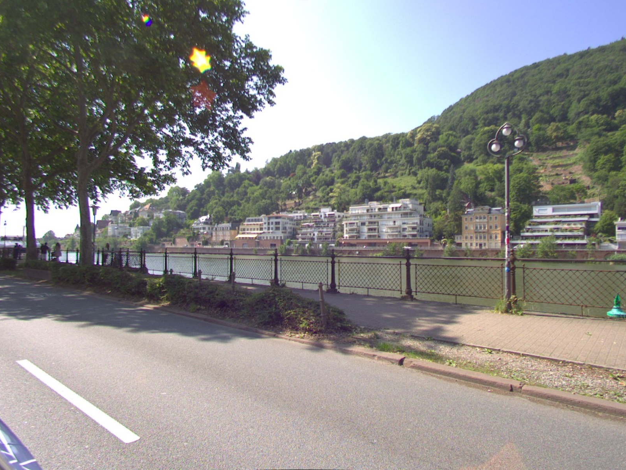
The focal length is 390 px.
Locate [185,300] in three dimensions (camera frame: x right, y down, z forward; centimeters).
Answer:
(-319, 160, 971)

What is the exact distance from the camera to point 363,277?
11.2 m

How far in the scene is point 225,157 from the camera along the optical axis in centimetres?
2335

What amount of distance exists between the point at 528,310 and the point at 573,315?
2.56 feet

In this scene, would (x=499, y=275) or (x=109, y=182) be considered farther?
(x=109, y=182)

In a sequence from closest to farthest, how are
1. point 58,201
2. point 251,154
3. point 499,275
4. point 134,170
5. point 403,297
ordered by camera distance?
point 499,275 < point 403,297 < point 251,154 < point 134,170 < point 58,201

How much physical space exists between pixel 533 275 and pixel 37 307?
1160 centimetres

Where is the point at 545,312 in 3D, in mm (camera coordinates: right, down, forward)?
(4771, 1540, 8109)

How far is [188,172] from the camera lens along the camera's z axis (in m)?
24.5

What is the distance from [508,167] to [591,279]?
2.64 meters

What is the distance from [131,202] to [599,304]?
3268 centimetres

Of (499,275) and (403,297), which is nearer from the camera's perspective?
(499,275)

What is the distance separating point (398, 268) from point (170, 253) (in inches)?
457

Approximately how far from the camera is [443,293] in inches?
379

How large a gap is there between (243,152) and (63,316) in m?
15.0

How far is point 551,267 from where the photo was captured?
26.7 ft

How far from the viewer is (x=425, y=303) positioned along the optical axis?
9614 mm

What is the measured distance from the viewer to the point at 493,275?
894cm

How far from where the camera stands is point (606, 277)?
7592mm

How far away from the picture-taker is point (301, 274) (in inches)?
499

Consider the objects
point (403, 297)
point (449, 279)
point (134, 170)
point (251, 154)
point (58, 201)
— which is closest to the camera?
point (449, 279)

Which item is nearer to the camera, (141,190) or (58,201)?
(141,190)

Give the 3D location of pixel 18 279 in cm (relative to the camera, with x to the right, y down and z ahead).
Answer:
(-1414, 207, 1850)
